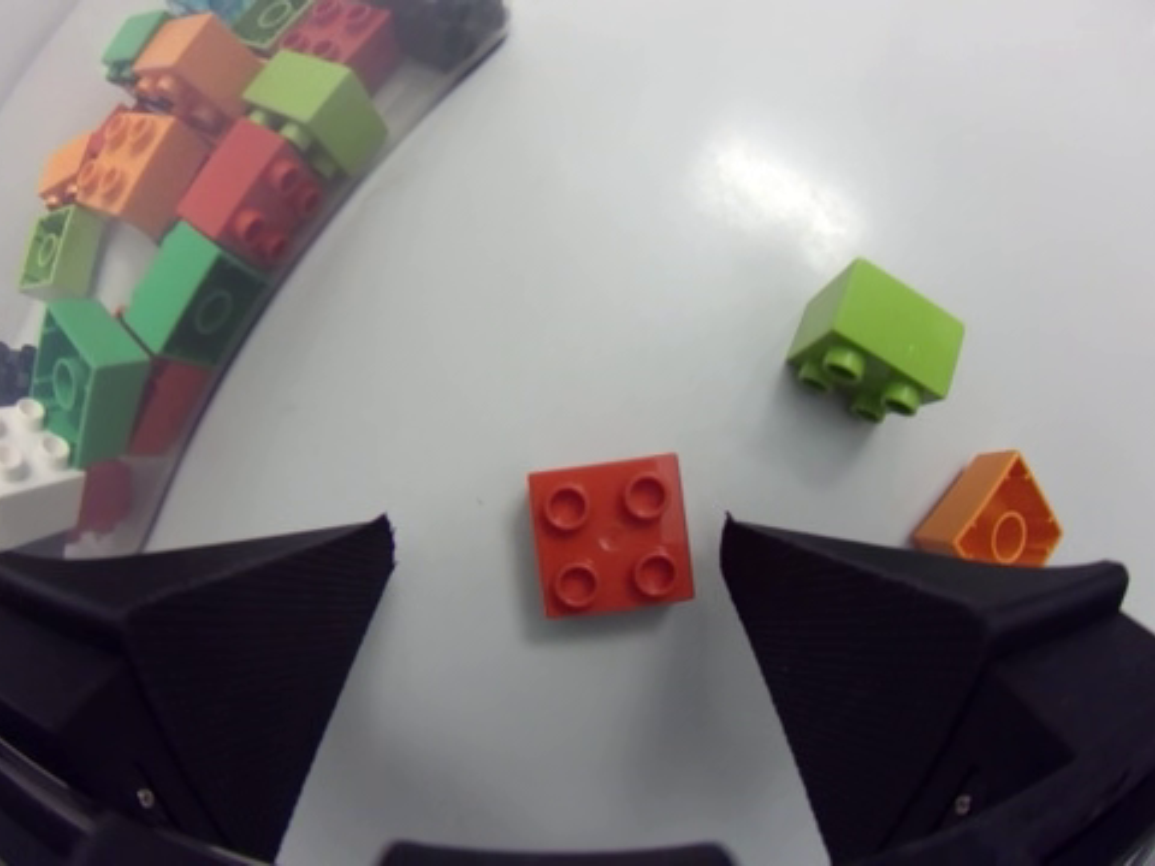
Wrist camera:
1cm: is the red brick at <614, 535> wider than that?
Yep
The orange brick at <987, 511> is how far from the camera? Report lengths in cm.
10.4cm
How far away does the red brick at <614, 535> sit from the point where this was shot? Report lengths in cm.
10.9cm
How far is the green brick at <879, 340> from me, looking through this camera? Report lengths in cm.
9.8cm
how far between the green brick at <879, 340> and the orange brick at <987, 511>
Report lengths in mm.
60mm
